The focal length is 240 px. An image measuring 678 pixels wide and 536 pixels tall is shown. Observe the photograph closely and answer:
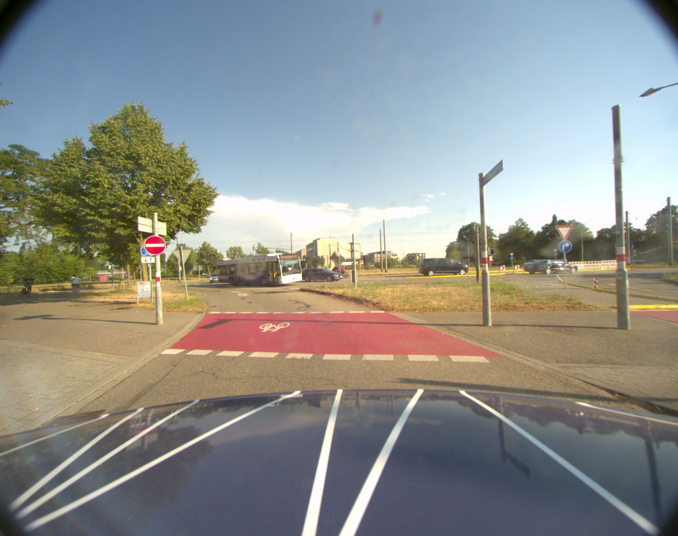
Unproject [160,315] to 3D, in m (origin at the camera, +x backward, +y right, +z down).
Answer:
(-9.96, -7.54, 1.86)

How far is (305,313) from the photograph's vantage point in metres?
8.85

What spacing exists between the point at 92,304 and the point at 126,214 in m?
6.77

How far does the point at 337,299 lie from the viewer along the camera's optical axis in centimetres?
1206

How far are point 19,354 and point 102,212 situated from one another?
8.68 metres

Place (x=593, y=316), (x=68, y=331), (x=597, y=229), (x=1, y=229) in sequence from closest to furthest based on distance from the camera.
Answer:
1. (x=593, y=316)
2. (x=68, y=331)
3. (x=1, y=229)
4. (x=597, y=229)

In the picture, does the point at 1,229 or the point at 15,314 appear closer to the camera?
the point at 15,314

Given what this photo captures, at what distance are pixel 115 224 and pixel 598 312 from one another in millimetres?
20324

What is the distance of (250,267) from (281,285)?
4.74 m

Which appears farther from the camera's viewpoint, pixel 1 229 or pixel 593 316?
pixel 1 229

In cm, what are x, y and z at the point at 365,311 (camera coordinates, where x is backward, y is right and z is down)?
(-875, 92, 148)

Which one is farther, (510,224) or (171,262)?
(510,224)

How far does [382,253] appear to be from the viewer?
48.0m

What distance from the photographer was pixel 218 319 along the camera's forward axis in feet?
28.5

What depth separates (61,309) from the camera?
1261cm

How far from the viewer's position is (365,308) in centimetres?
925

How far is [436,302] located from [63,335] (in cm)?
1199

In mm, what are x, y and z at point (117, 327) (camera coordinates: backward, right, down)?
(-7859, -7372, 1863)

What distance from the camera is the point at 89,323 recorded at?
8.63 meters

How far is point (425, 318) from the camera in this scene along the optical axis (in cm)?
722

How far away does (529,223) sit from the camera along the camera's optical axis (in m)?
64.2

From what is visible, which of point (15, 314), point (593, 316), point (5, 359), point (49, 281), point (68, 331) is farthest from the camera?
point (49, 281)

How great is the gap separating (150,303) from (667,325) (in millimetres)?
18772
